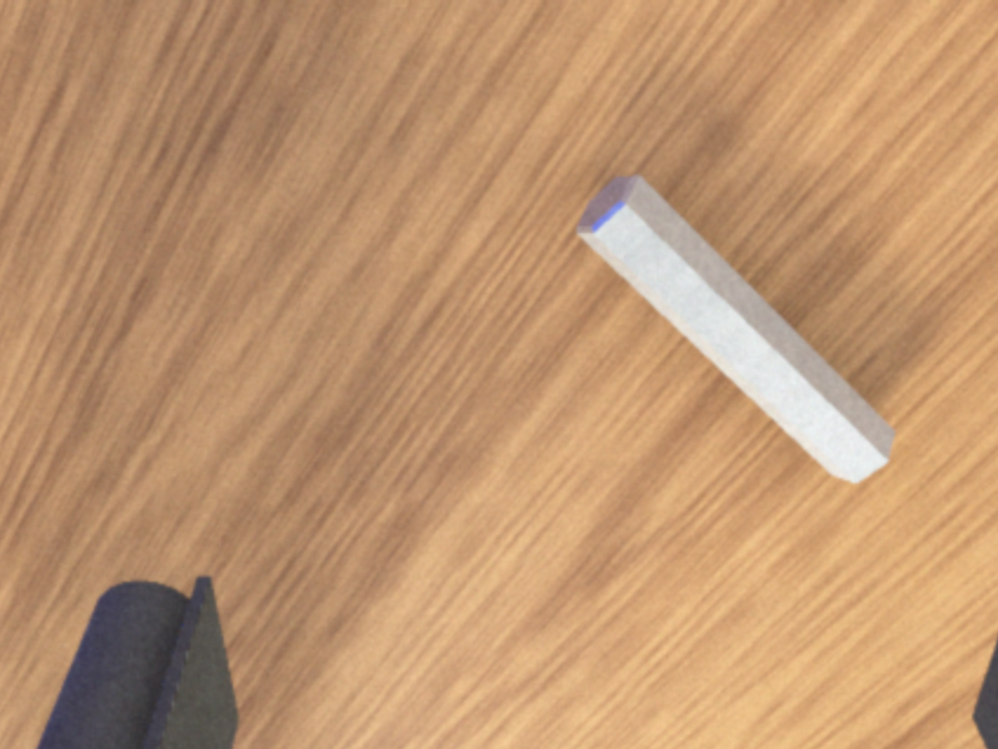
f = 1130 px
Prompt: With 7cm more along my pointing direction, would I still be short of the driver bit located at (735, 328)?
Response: Nope

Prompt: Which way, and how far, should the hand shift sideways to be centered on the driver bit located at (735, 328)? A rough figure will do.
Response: Looks like 2cm to the right.

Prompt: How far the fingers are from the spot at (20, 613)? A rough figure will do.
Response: Roughly 11cm.

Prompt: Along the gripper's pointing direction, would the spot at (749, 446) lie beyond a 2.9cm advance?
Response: Yep

